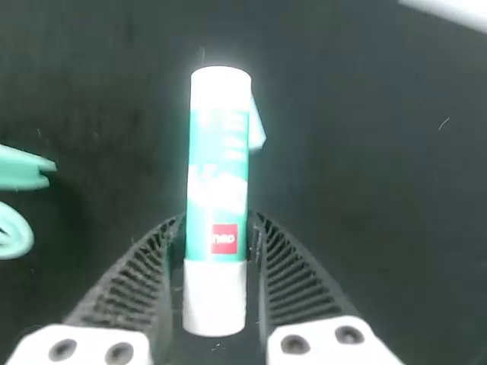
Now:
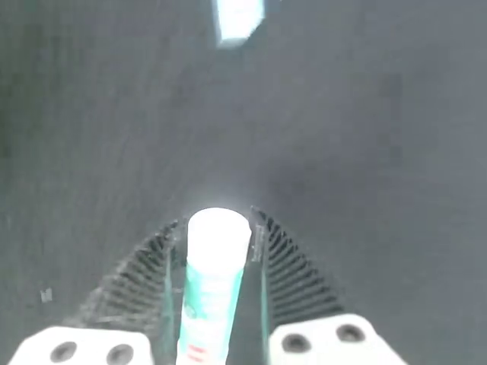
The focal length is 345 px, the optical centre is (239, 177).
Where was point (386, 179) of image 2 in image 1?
[380, 217]
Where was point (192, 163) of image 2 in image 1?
hidden
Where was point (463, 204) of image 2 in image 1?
[447, 231]
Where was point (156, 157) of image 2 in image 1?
hidden
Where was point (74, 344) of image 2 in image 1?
on the gripper
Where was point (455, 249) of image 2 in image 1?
[450, 267]
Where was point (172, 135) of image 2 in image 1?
hidden
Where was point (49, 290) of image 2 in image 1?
hidden
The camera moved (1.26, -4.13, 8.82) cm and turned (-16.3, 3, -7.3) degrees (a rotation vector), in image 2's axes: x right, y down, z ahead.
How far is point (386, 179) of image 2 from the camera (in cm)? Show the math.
Same point in image 1: (380, 217)
Lens distortion: small
With the camera's turn undone = (380, 217) rotated by (16.3, -3, 7.3) degrees = (360, 135)
Shift in y = 135 - 179 = -44 px
Pixels from centre = 135 - 177 = -42 px
Depth = (focal length × move down - pixels from centre × move ahead) / shift = (345 × (-4.13) - (-42) × 8.82) / (-44) = (-1424.85 - (-370.44)) / (-44) = -1054.41 / (-44) = 24.0 cm
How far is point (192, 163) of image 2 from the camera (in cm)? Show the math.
Same point in image 1: hidden, so can't triangulate
Depth ≈ 20.3 cm
